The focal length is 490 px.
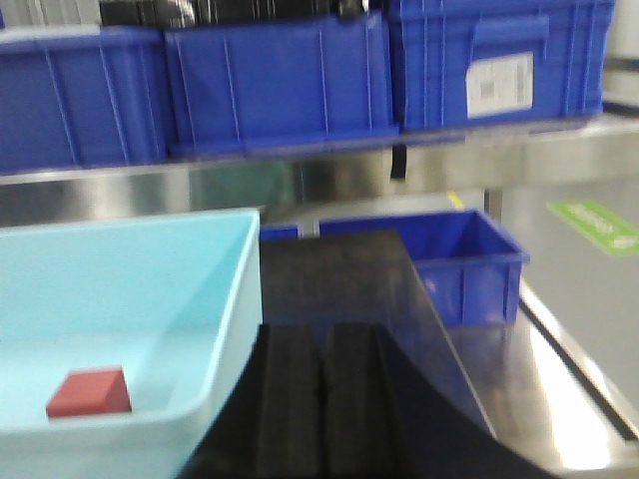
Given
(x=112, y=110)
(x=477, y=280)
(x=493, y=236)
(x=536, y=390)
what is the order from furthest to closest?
(x=493, y=236) > (x=477, y=280) > (x=536, y=390) > (x=112, y=110)

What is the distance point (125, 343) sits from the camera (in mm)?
414

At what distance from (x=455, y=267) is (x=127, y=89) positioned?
0.76 m

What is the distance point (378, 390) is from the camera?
90 millimetres

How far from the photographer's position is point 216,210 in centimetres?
59.9

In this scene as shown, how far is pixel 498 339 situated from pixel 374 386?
3.560 feet

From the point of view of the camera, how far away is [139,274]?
0.41 metres

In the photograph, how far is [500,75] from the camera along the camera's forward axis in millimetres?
739

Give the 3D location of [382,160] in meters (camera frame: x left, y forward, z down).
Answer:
(-0.074, 0.578, -0.074)

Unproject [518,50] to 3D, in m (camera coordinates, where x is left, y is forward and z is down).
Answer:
(-0.291, 0.727, -0.254)

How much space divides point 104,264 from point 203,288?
8.2cm

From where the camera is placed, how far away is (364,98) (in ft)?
2.42

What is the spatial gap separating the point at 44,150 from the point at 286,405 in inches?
26.28

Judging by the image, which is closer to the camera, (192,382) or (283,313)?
(192,382)

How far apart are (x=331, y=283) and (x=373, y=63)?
38.0cm

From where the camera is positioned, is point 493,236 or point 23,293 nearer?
point 23,293

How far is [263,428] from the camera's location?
0.269ft

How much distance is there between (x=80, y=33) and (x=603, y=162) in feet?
2.14

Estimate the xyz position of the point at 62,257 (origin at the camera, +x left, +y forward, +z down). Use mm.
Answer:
(210, 405, 28)

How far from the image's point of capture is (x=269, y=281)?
20.18 inches

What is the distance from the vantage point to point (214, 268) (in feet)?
1.35

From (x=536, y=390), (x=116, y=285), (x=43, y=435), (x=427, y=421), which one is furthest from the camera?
(x=536, y=390)

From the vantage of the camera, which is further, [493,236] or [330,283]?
[493,236]
